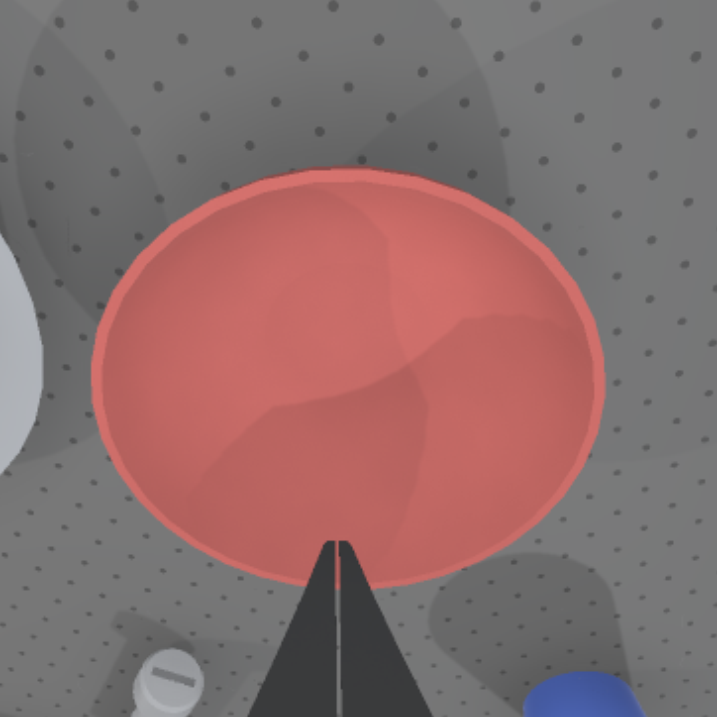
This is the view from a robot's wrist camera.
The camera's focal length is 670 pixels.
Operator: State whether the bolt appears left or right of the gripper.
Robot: left
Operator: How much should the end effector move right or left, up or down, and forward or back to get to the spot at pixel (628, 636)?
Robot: right: 0.136 metres; down: 0.180 metres; forward: 0.101 metres
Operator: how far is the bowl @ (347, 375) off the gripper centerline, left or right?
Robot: right: 0.005 metres
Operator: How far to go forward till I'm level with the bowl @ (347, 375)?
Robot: 0.105 metres
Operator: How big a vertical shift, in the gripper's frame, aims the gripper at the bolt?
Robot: down: 0.190 metres
